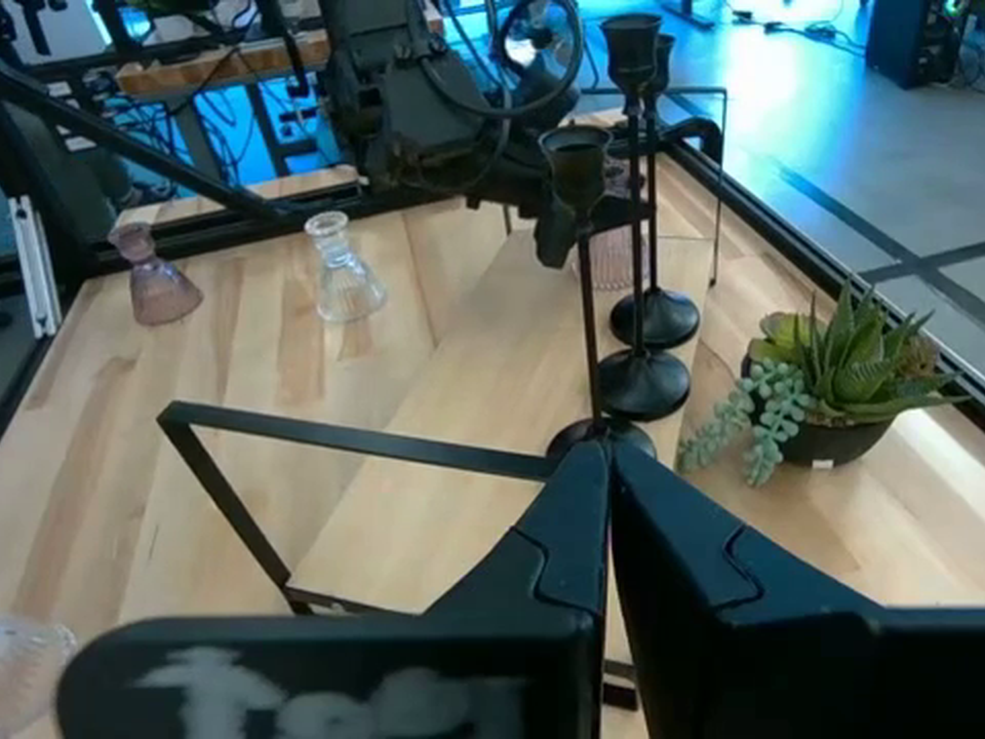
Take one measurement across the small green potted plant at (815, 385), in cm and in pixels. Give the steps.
Physical size ~ 15.6 cm
Opposite edges: (696, 431), (933, 341)
Apparent size = sqrt((933 - 696)**2 + (431 - 341)**2) = 254 px
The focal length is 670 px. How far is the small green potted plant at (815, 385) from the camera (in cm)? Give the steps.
Distance from the camera = focal length * physical size / apparent size = 670 * 15.6 / 254 = 41.1 cm
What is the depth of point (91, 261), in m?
0.766
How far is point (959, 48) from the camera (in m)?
3.255
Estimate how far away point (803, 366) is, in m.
0.415
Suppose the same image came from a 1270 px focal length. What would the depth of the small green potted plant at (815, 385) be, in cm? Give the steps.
Distance from the camera = focal length * physical size / apparent size = 1270 * 15.6 / 254 = 78.0 cm
